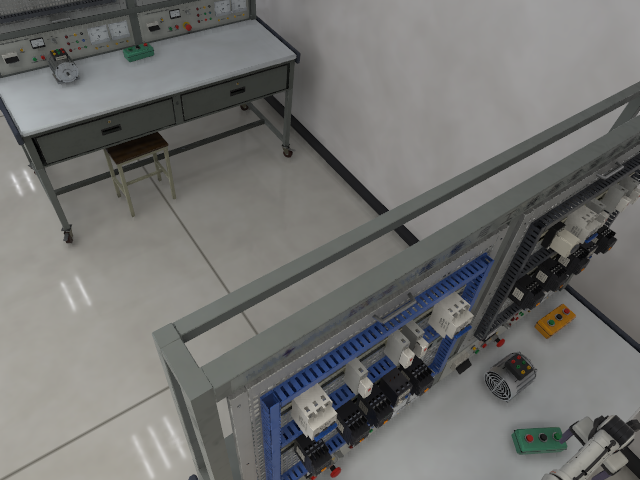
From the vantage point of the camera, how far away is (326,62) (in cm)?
306.6

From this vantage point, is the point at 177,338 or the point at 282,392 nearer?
the point at 177,338

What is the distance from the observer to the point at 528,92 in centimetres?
200.8

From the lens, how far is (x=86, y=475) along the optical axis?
2.10 m

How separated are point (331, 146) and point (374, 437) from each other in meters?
2.26

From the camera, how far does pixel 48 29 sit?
246.0cm

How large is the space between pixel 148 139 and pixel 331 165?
1256 mm

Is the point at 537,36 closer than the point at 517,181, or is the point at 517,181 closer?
the point at 537,36

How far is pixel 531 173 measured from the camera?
2.15 m

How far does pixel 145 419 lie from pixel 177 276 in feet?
2.64

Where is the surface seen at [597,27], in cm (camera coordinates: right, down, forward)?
(95.3, -73.0, 169.5)

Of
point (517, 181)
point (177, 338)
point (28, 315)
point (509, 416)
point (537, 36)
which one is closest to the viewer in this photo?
point (177, 338)

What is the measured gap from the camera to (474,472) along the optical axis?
1.50 m

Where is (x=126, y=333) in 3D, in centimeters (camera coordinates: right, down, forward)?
(-99.4, 48.0, 253.5)

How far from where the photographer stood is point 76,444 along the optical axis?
217.5 cm

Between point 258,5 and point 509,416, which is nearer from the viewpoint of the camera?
point 509,416

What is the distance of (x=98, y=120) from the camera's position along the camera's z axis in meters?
2.45

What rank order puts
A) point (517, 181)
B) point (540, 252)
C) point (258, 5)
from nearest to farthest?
point (540, 252), point (517, 181), point (258, 5)

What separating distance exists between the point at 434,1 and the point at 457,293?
162.2cm

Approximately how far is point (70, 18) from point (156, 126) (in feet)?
2.13

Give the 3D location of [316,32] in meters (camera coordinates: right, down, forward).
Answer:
(-0.021, -1.273, 3.027)

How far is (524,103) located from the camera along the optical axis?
2043mm

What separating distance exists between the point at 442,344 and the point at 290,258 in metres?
1.72
